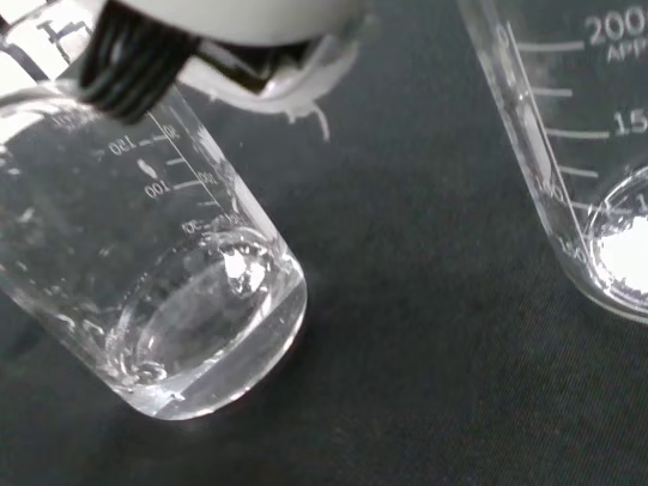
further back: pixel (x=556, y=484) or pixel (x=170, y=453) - Pixel (x=170, y=453).
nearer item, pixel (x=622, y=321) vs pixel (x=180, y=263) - Pixel (x=622, y=321).
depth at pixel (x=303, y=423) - 7.2 inches.
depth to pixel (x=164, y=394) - 7.8 inches.
